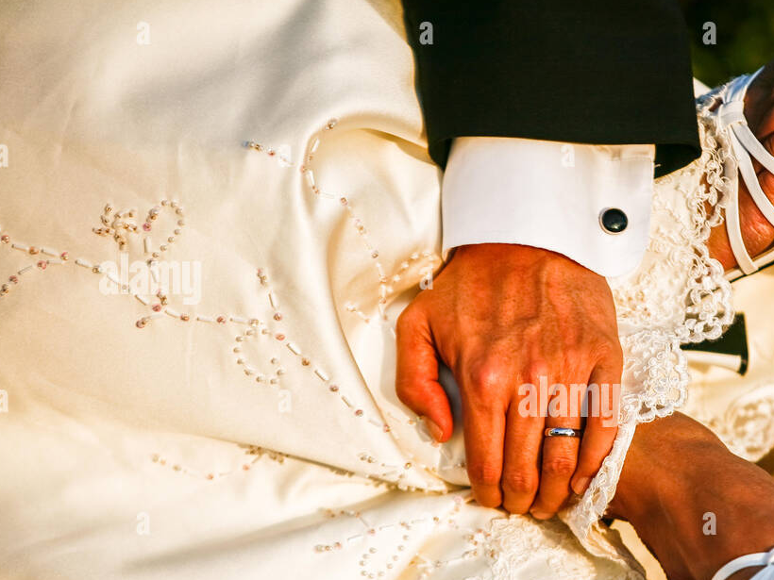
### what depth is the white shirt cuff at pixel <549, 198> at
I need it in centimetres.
68.1cm

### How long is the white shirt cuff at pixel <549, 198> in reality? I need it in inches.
4.7in

